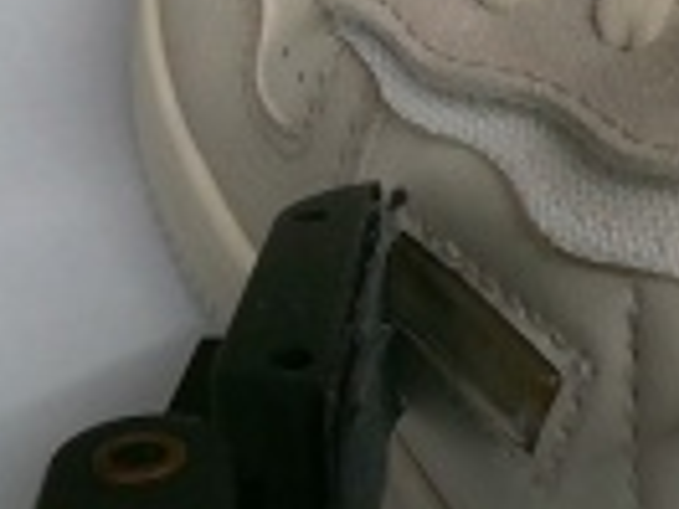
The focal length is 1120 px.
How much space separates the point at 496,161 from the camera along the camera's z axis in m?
0.088

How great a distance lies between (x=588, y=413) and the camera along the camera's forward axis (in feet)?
0.274

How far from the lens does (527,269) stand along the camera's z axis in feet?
0.285

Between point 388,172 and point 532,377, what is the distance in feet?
0.074

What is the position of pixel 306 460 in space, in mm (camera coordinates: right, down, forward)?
(-2, 13, 75)

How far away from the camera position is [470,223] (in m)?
0.091

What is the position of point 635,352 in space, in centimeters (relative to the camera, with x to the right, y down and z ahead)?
(2.2, 0.7, 8.1)

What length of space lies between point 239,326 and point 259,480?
1.1 centimetres

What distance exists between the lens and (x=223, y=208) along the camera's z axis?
0.412ft

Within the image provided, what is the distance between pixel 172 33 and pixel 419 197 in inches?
1.99

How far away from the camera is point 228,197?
0.126 meters

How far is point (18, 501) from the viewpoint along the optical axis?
131mm

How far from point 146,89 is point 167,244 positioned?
24 millimetres

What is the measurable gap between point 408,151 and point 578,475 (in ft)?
0.100

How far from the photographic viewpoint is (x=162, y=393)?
0.460 ft

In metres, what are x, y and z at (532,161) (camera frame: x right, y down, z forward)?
(0.015, -0.007, 0.087)

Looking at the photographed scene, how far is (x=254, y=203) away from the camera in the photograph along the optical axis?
0.396 feet
